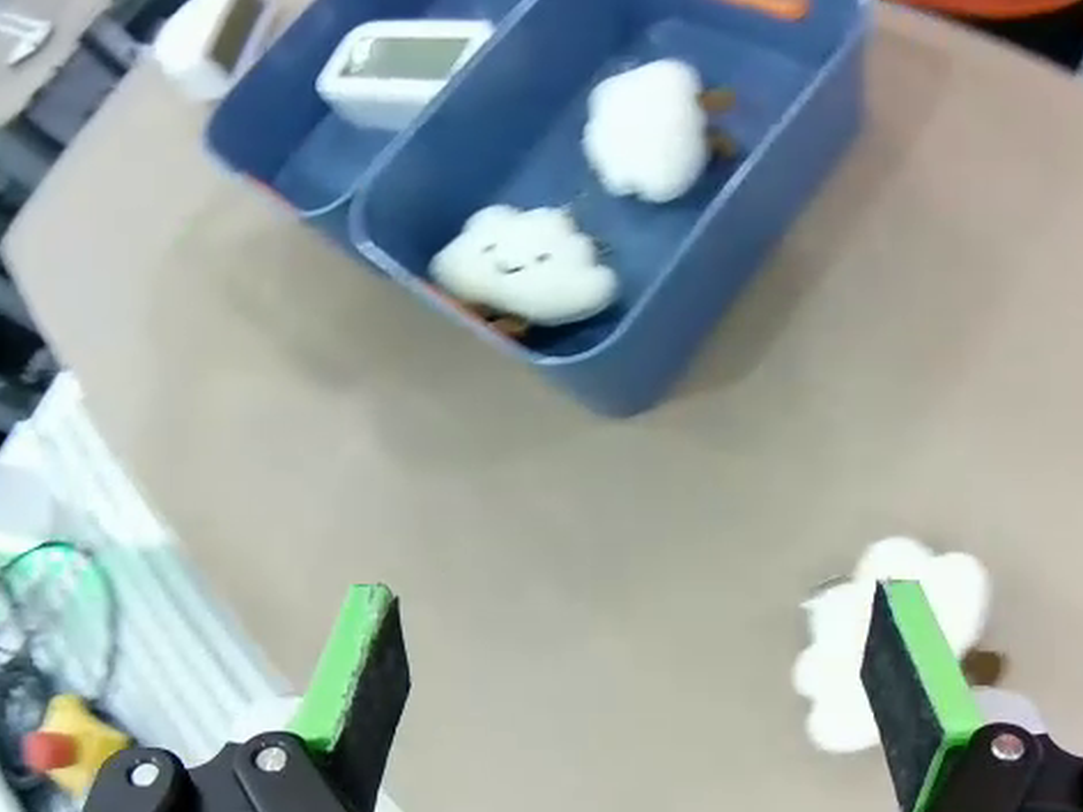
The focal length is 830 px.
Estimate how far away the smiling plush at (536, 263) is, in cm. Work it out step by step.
Actual size ≈ 9.8 cm
Edge pixels: (455, 239), (616, 287)
Size in pixels = √((616 − 455)² + (287 − 239)²) = 168 px
Depth = focal length × actual size / size in pixels = 830 × 9.8 / 168 = 48.4 cm
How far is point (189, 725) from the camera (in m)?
0.644
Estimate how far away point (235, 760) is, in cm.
9.0
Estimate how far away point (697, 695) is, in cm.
39.6
